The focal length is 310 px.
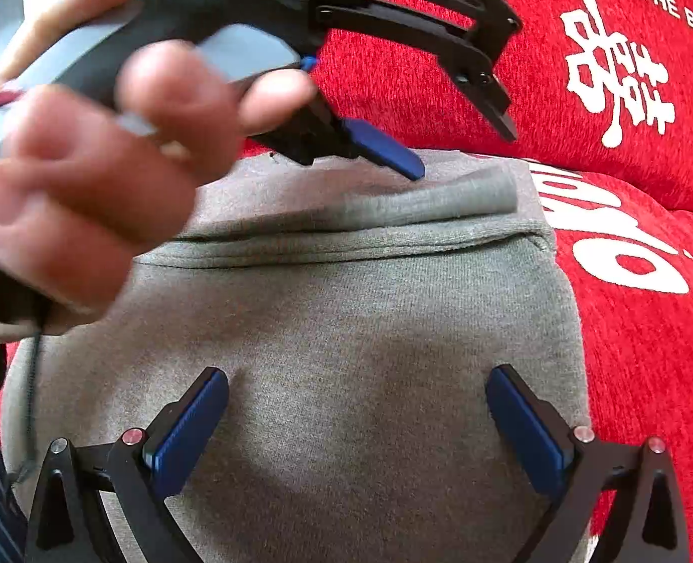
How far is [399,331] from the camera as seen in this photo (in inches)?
5.23

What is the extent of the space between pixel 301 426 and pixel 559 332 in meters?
0.12

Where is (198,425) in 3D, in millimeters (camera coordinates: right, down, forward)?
(-48, 46, 83)

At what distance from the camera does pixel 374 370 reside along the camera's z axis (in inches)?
4.75

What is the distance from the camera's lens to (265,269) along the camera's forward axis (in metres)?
0.18

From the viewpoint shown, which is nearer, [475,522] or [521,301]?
[475,522]

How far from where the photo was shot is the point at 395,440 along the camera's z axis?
0.323 ft

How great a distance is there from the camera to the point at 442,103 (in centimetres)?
28.4

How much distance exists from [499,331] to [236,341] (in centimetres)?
12.2

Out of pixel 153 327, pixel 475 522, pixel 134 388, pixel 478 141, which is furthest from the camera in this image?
pixel 478 141

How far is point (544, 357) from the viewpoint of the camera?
0.11 metres

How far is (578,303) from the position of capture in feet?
0.43

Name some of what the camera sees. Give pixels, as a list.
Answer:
- red plush cover [664, 365]

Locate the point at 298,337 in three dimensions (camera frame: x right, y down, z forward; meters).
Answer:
(-0.022, 0.025, 0.138)

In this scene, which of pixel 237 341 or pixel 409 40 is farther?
pixel 237 341

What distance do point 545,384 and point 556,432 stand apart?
4.4cm

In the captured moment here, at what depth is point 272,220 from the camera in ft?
0.57

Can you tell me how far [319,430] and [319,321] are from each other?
0.05 meters
